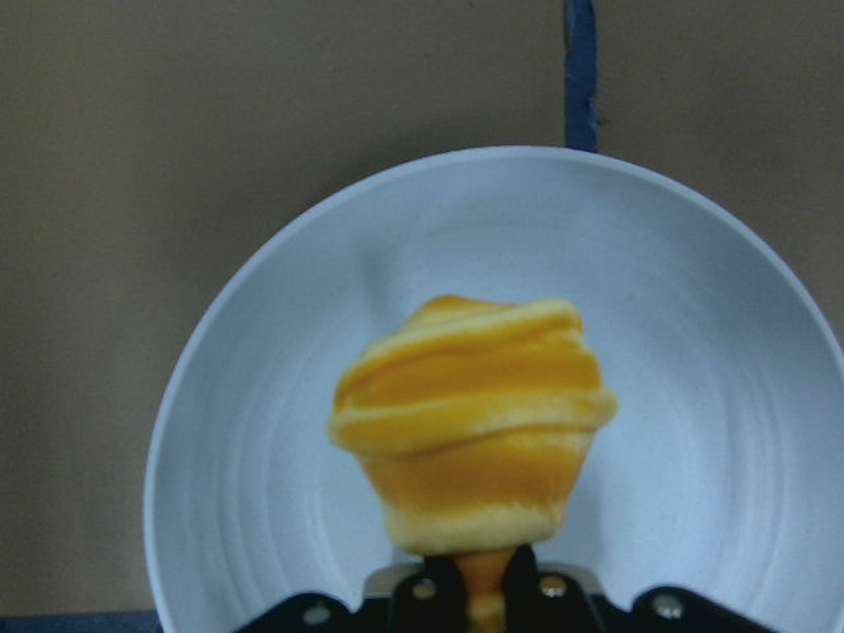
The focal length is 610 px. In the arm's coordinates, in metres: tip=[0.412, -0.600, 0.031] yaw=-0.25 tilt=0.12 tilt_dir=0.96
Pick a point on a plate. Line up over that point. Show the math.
Plate: pixel (704, 493)
Spot straight below the gripper: (469, 537)
Error right in the image ~ 0.078 m
Error up in the image ~ 0.000 m
Image right, in the arm's axes = (cos(yaw), sin(yaw)) = (cos(-0.25), sin(-0.25)) = (0.969, -0.247)
Image up, in the arm's axes = (-sin(yaw), cos(yaw)) = (0.247, 0.969)
Move = error right * image right + error up * image up = 0.078 * (0.969, -0.247) + 0.000 * (0.247, 0.969) = (0.076, -0.019) m
New position = tip + move = (0.412, -0.600) + (0.076, -0.019) = (0.488, -0.619) m
Length of the move = sqrt(0.076**2 + (-0.019)**2) = 0.078 m
Already lined up (within 0.02 m)? 0.078 >= 0.02, so no
